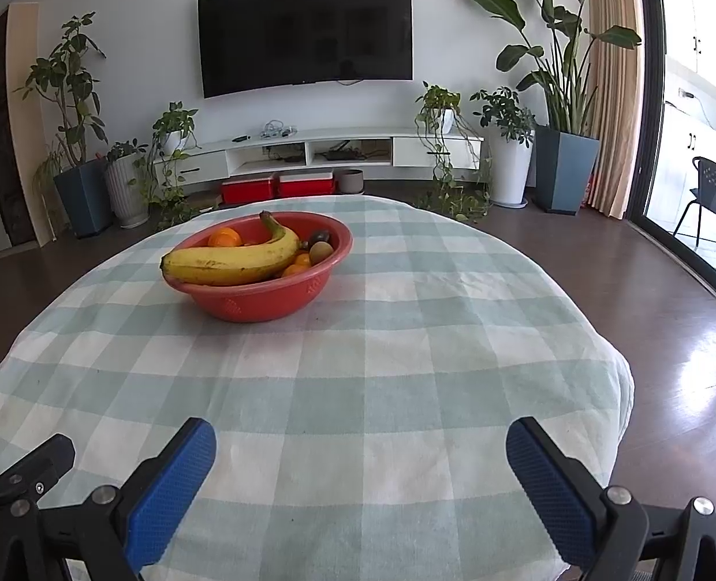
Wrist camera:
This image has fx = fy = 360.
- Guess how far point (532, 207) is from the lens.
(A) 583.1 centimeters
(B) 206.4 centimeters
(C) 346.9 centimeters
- B
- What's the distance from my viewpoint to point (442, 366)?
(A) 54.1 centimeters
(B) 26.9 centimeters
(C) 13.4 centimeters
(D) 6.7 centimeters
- B
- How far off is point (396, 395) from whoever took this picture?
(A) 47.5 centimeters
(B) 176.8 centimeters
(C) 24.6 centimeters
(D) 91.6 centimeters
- C
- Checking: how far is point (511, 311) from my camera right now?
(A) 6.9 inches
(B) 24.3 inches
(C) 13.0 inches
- C
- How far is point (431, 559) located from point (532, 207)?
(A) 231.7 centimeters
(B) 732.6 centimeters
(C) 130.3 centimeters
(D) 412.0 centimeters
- A
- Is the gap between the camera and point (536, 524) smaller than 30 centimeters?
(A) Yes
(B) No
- A
